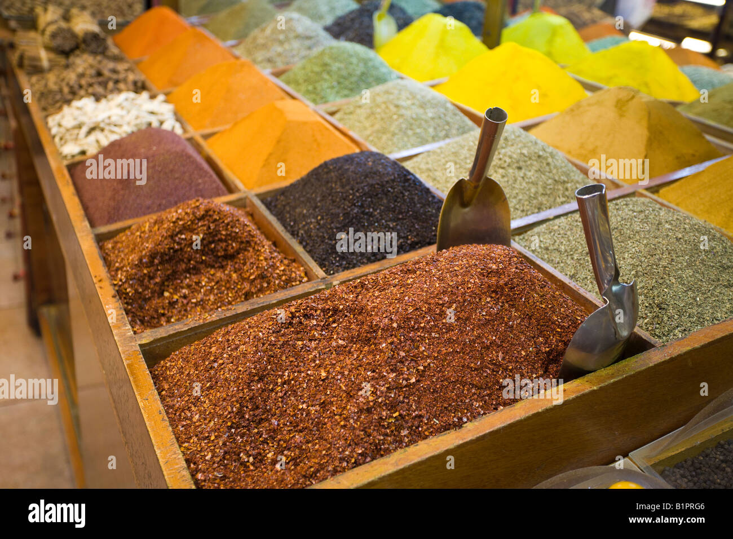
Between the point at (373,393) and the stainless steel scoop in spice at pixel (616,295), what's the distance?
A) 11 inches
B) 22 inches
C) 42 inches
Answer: A) 11 inches
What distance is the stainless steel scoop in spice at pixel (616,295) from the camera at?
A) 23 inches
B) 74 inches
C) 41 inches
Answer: C) 41 inches
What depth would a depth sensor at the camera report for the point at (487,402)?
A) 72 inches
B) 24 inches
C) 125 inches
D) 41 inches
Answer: D) 41 inches
